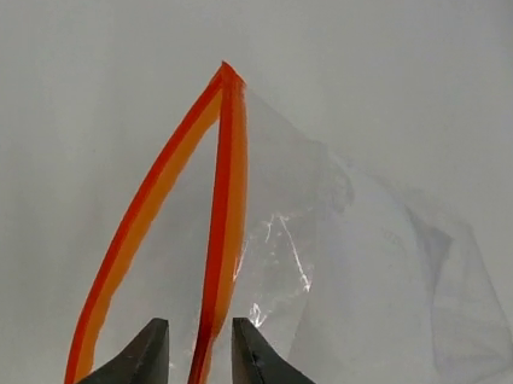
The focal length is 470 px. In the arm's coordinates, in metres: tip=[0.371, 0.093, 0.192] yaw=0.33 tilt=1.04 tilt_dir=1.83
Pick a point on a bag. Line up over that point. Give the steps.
Bag: pixel (362, 280)
Going straight down, the gripper lands at: (172, 334)
Error right in the image ≈ 0.136 m
Error up in the image ≈ 0.039 m
Image right, in the arm's axes = (cos(yaw), sin(yaw)) = (cos(0.33), sin(0.33)) = (0.946, 0.324)
Image up, in the arm's axes = (-sin(yaw), cos(yaw)) = (-0.324, 0.946)
Move = error right * image right + error up * image up = 0.136 * (0.946, 0.324) + 0.039 * (-0.324, 0.946) = (0.116, 0.081) m
Goal = tip + move = (0.371, 0.093) + (0.116, 0.081) = (0.487, 0.174) m
Distance to move = sqrt(0.116^2 + 0.081^2) = 0.141 m
Already lined up (within 0.02 m)? 0.141 >= 0.02, so no
